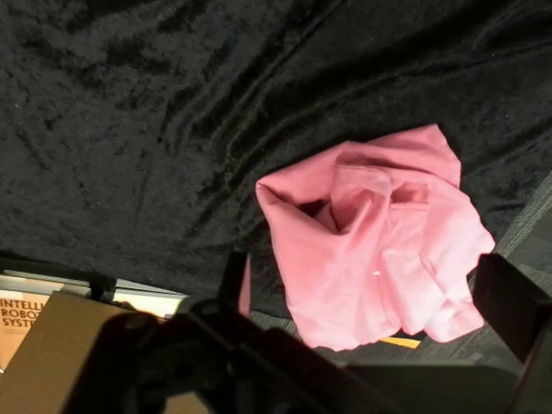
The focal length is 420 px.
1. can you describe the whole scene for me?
a wrinkled black fabric covers most of the view, with a bunched-up pink cloth lying on it towards the right. dark gripper parts poke in along the bottom and right edges. at the lower left there's a brown, cardboard-like surface and something orange with printed words on it.
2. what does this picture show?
a crumpled pink cloth lies on a black, velvety fabric, with dark gripper parts along the bottom of the view.
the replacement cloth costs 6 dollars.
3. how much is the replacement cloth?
6 dollars
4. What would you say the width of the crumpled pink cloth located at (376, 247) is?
168 millimeters
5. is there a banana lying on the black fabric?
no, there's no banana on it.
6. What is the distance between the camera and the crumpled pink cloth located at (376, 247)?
314 millimeters
